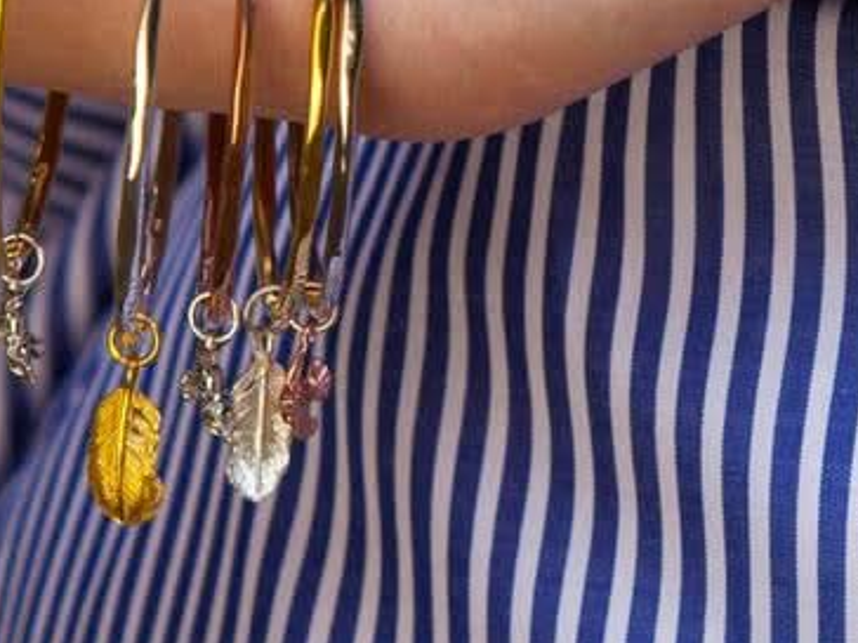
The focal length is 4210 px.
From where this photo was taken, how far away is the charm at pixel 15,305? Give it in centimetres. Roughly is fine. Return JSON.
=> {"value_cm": 47}
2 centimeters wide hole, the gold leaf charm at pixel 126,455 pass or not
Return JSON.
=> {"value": true}
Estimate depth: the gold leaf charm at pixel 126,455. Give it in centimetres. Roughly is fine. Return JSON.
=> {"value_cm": 47}
